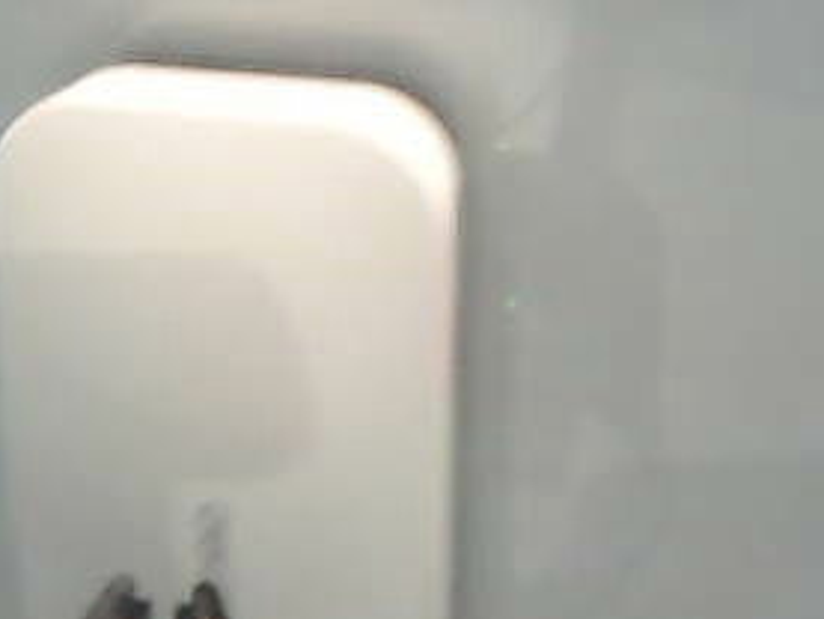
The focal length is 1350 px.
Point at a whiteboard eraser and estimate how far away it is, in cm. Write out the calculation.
Position in the image: (233, 385)
Edge pixels: (4, 444), (453, 450)
Size in pixels = √((453 - 4)² + (450 - 444)²) = 449 px
True size ≈ 6.3 cm
Depth = focal length · true size / size in pixels = 1350 · 6.3 / 449 = 18.9 cm
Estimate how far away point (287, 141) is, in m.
0.17
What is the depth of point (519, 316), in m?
0.19
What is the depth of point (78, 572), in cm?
19.6
